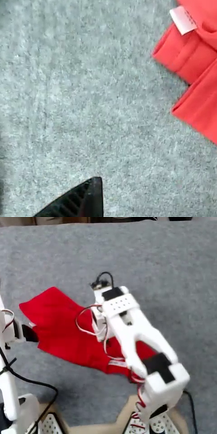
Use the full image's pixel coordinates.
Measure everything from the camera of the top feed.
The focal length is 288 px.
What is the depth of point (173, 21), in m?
0.172
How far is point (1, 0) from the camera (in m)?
0.172
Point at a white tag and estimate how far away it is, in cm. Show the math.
Pixel: (183, 19)
Edge pixels: (175, 8), (189, 31)
Apparent size = sqrt((189 - 175)**2 + (31 - 8)**2) = 27 px
Real size ~ 1.6 cm
Distance = focal length * real size / apparent size = 288 * 1.6 / 27 = 17.1 cm
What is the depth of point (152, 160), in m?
0.209
